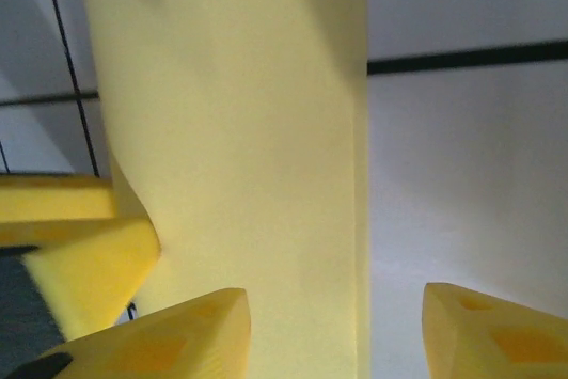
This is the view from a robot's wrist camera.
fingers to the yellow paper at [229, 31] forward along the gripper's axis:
5.2 centimetres
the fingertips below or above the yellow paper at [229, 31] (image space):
Below
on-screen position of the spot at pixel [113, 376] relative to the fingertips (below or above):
Below
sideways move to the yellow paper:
Left by 2.9 centimetres
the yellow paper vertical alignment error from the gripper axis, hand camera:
Up by 5.0 centimetres
